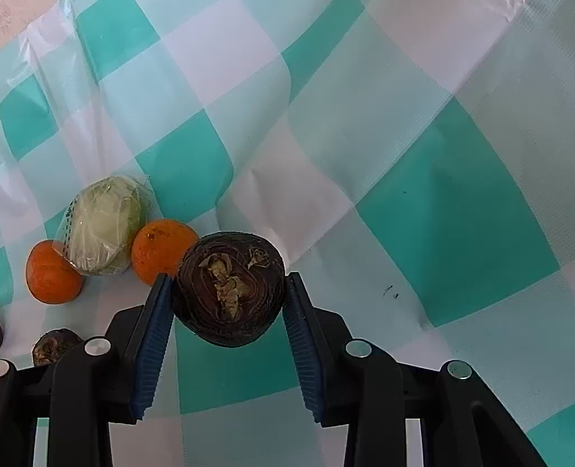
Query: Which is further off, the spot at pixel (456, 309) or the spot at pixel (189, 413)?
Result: the spot at pixel (189, 413)
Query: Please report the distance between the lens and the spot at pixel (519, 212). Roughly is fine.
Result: approx. 8 centimeters
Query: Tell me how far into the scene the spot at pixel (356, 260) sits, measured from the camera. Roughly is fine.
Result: approx. 14 centimeters
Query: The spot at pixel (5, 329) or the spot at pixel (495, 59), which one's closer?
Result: the spot at pixel (495, 59)
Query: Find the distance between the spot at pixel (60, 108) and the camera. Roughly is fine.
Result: approx. 20 centimeters
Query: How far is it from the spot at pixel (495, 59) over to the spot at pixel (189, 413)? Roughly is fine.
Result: approx. 17 centimeters
